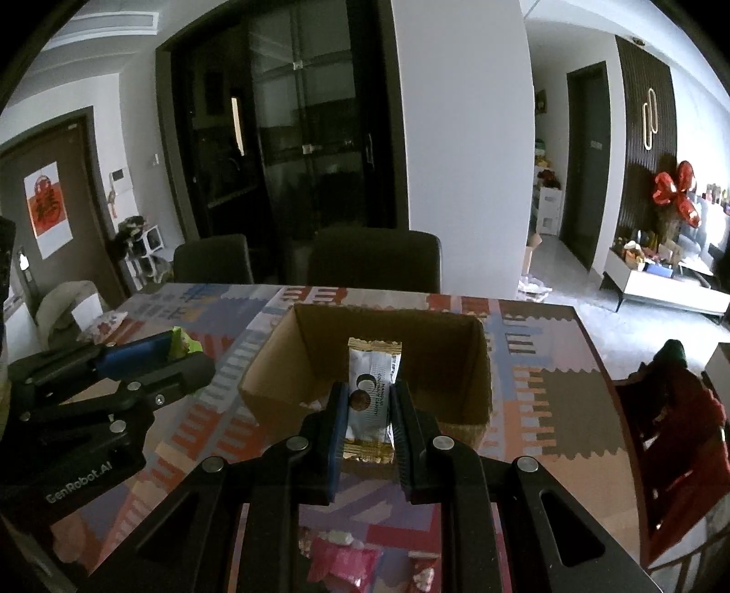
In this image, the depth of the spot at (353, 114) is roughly 1134 mm.
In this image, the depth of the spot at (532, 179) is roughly 1041 mm.
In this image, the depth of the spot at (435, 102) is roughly 947 mm.
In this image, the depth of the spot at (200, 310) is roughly 673 mm.
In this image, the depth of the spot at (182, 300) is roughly 736 mm.
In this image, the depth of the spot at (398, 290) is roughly 702 mm.
